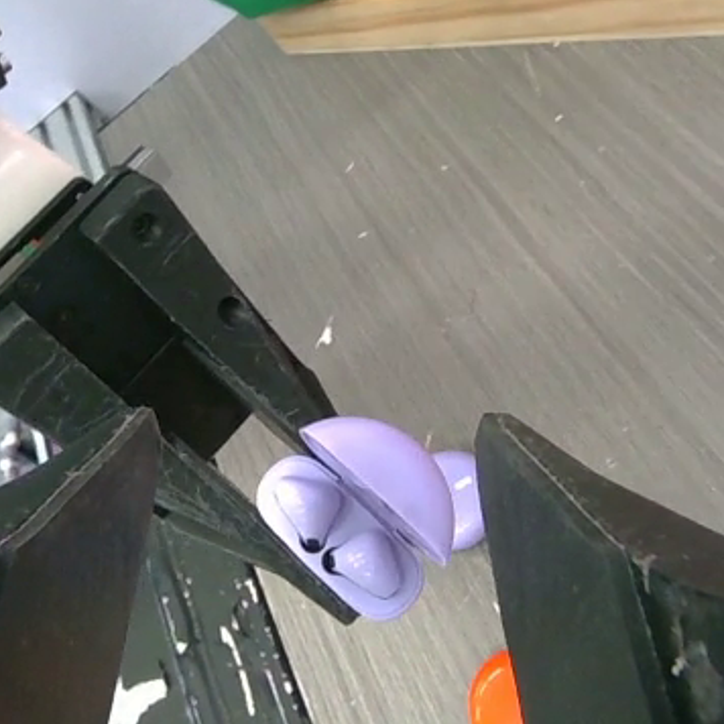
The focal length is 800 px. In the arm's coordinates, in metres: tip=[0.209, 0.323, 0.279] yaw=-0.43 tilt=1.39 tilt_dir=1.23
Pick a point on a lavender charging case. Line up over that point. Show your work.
Lavender charging case: at (367, 478)
Where the gripper would land: (403, 488)
Gap right in the image ≈ -0.008 m
Gap up in the image ≈ 0.003 m
Image right, in the arm's axes = (cos(yaw), sin(yaw)) = (cos(-0.43), sin(-0.43)) = (0.909, -0.417)
Image up, in the arm's axes = (-sin(yaw), cos(yaw)) = (0.417, 0.909)
Move = gap right × image right + gap up × image up = -0.008 × (0.909, -0.417) + 0.003 × (0.417, 0.909) = (-0.006, 0.006) m
New position = tip + move = (0.209, 0.323) + (-0.006, 0.006) = (0.203, 0.329) m
Length of the move = √((-0.006)² + 0.006²) = 0.008 m
Already lined up (within 0.02 m)? 0.008 < 0.02, so yes
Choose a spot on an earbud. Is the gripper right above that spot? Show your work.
Earbud: at (367, 560)
Where the gripper would land: (403, 488)
Gap right in the image ≈ -0.014 m
Gap up in the image ≈ -0.013 m
Image right, in the arm's axes = (cos(yaw), sin(yaw)) = (cos(-0.43), sin(-0.43)) = (0.909, -0.417)
Image up, in the arm's axes = (-sin(yaw), cos(yaw)) = (0.417, 0.909)
Move = gap right × image right + gap up × image up = -0.014 × (0.909, -0.417) + (-0.013) × (0.417, 0.909) = (-0.018, -0.006) m
New position = tip + move = (0.209, 0.323) + (-0.018, -0.006) = (0.191, 0.317) m
Length of the move = √((-0.018)² + (-0.006)²) = 0.019 m
Lined up (within 0.02 m)? 0.019 < 0.02, so yes
